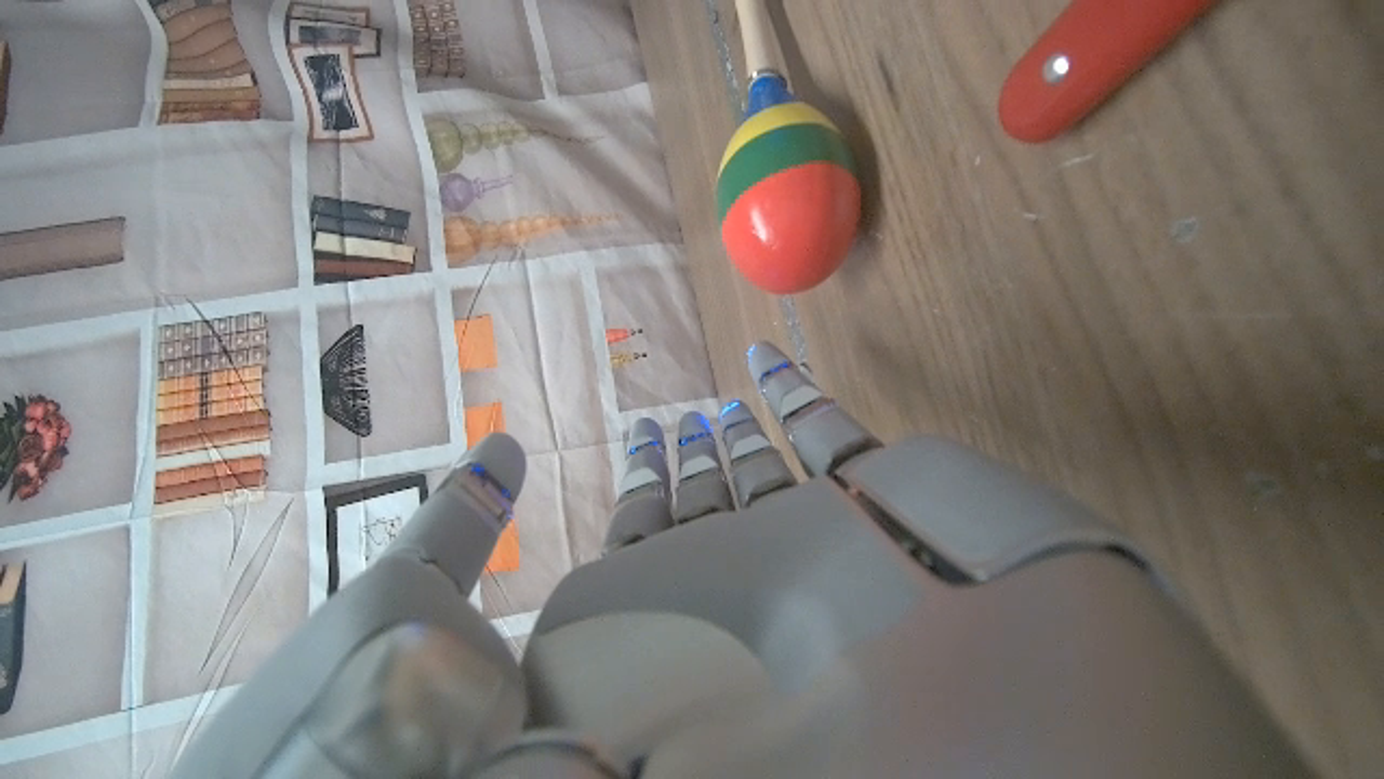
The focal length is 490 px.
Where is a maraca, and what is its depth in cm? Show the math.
Pixel: (786, 176)
Edge pixels: (727, 147), (846, 147)
Span in pixels = 846 - 727 = 119 px
Physical span ≈ 4.3 cm
Distance from the camera = focal length · physical span / span in pixels = 490 · 4.3 / 119 = 17.7 cm
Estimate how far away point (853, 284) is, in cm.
21.3
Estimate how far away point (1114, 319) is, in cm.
10.7
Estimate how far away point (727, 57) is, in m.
0.31
